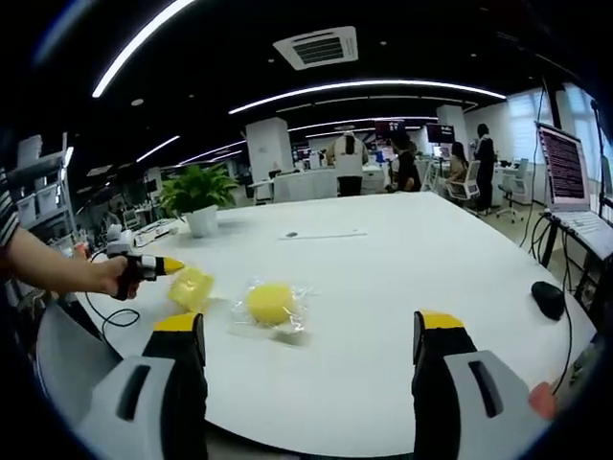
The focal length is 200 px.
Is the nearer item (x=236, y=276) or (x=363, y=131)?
(x=236, y=276)

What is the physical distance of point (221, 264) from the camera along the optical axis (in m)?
0.533

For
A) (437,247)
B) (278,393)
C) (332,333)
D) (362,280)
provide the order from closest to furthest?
(278,393), (332,333), (362,280), (437,247)

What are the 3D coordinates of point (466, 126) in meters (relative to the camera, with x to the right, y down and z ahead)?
(4.307, -2.708, 3.712)

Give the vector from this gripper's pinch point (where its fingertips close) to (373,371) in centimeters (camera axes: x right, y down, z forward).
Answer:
(6.5, 11.7, 5.8)

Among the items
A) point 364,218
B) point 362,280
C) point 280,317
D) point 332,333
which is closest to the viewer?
point 332,333

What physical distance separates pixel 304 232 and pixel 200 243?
428 mm

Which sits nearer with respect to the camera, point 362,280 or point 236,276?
point 362,280

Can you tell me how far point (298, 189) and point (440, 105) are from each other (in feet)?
18.444

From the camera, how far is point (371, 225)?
64.2cm

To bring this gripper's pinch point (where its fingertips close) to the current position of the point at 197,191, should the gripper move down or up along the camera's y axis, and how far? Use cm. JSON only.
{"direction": "up", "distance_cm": 20.3}

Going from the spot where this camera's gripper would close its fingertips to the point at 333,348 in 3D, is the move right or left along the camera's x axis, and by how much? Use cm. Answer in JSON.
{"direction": "right", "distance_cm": 2.2}

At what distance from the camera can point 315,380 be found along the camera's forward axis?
0.187 m

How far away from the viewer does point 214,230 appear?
0.836 metres

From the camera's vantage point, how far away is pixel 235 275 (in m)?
0.462

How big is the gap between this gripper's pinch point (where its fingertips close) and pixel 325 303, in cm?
21.6

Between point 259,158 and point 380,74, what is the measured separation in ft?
11.980

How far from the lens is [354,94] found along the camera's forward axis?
404.9 cm

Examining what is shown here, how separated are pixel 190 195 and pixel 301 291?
66.0 centimetres

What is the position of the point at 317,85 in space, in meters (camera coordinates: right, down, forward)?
(0.171, -2.716, 3.213)

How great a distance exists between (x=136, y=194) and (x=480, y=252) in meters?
6.680

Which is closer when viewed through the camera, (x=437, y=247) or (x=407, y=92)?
(x=437, y=247)

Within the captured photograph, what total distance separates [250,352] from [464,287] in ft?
1.226

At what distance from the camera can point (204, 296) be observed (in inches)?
13.52

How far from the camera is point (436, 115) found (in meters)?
4.394

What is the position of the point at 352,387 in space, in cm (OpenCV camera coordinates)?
(5.0, 18.2, 17.0)

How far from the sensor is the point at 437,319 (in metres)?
0.082
